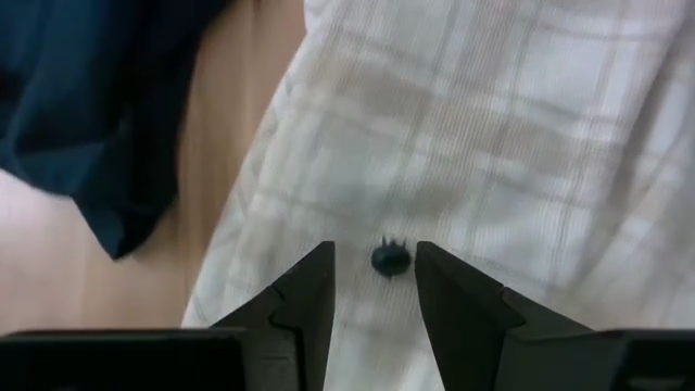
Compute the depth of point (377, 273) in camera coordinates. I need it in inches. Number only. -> 5
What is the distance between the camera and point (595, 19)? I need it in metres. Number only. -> 0.16
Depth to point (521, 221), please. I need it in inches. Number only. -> 6
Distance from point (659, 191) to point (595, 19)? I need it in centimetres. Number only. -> 8
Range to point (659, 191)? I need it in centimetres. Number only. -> 15
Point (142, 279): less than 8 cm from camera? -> nope
